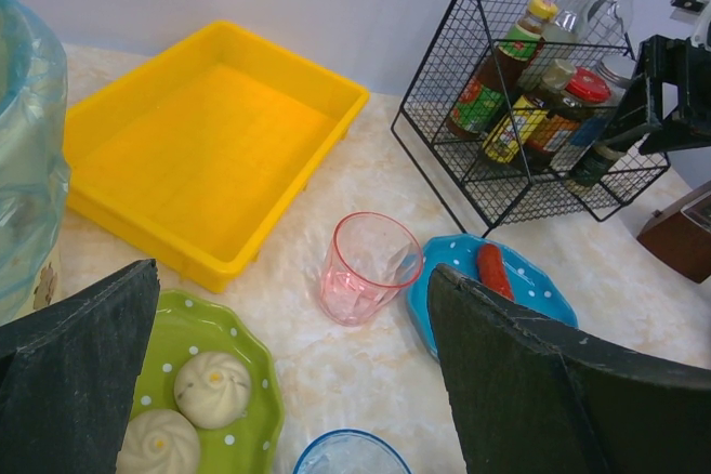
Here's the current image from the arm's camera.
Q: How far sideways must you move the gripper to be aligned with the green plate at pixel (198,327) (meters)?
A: Left: 0.08 meters
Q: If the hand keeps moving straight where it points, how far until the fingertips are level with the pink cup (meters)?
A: Around 0.18 meters
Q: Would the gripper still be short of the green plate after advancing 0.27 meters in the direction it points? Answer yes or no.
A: No
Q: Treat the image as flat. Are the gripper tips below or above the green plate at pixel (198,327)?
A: Above
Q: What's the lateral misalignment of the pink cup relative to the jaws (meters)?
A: Right: 0.08 meters
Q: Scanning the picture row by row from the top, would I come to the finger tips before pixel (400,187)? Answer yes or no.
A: No
